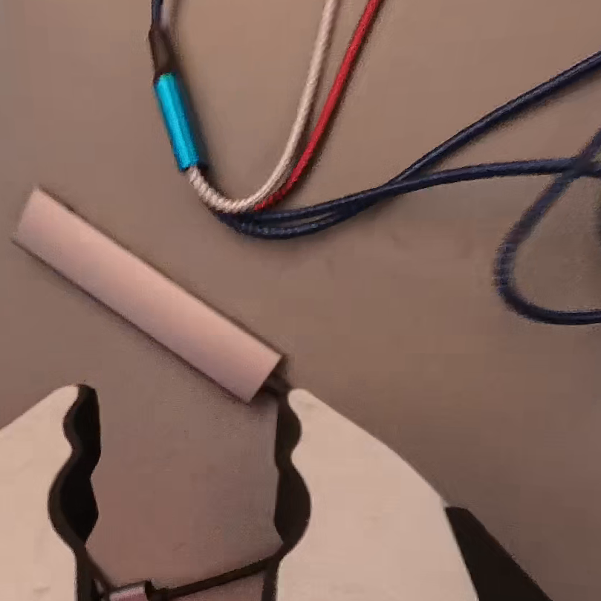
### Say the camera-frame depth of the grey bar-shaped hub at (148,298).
About 21cm from the camera.

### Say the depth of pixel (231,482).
About 22cm from the camera.

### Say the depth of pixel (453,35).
About 19cm from the camera.

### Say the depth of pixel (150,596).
About 23cm from the camera.

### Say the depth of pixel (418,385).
About 20cm from the camera.

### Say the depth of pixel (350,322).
About 20cm from the camera.

